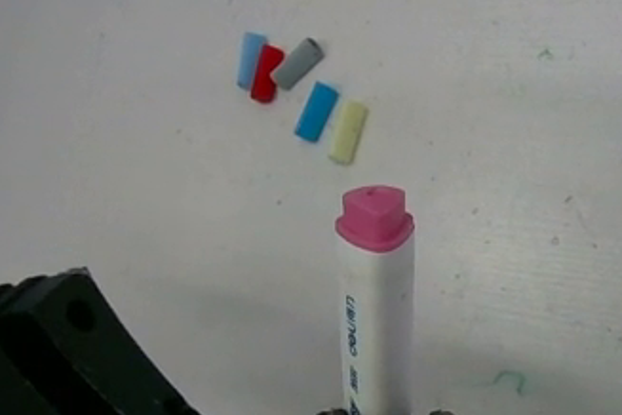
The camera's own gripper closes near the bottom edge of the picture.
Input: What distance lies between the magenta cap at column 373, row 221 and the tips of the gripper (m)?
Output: Distance is 0.045 meters.
